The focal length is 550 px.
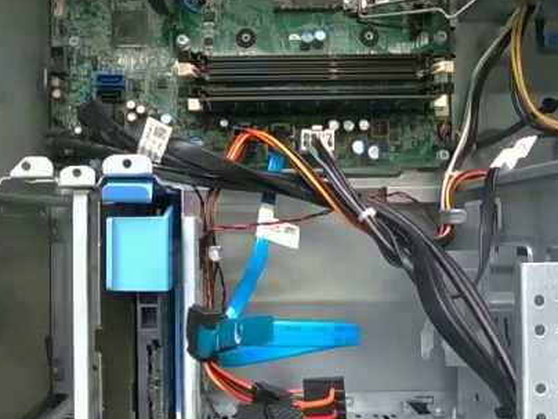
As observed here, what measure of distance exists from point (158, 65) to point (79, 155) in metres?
0.074

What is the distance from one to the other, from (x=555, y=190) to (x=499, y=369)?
0.256 feet

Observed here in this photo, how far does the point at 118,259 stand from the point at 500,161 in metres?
0.192

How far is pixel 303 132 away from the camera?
317 mm

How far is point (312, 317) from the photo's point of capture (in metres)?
0.353

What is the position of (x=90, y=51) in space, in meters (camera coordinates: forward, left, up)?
(0.332, 0.117, 0.098)

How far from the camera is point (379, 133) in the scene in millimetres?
336

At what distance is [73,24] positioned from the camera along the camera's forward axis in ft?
1.090

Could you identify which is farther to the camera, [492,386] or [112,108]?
[112,108]

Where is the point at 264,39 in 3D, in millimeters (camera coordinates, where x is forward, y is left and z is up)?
(342, 9, 105)

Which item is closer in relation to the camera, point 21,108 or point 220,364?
point 220,364

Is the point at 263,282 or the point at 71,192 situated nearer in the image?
the point at 71,192

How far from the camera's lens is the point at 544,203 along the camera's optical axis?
9.70 inches

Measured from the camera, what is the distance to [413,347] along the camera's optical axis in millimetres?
357

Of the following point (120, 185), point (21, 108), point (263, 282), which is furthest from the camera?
point (263, 282)

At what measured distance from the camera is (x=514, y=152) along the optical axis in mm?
270

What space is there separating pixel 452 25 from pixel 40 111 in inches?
10.26

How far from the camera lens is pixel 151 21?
336mm

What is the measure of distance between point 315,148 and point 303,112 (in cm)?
3.7

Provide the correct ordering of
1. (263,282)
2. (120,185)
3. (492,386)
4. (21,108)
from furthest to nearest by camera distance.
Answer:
(263,282)
(21,108)
(492,386)
(120,185)

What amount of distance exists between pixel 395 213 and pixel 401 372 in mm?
122

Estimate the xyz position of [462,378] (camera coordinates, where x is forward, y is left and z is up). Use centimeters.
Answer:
(33.8, -11.0, -10.2)

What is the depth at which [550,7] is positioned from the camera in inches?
13.55
